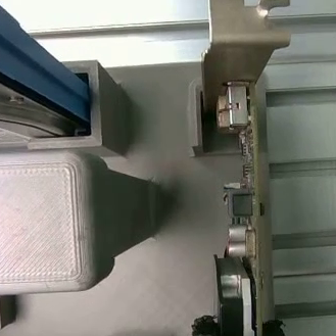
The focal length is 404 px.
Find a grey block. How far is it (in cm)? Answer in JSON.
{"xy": [26, 220], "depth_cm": 7.8}
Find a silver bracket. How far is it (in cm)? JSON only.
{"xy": [242, 37], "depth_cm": 11.8}
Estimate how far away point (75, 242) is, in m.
0.078
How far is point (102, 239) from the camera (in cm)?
8.6
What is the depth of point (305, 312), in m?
0.229
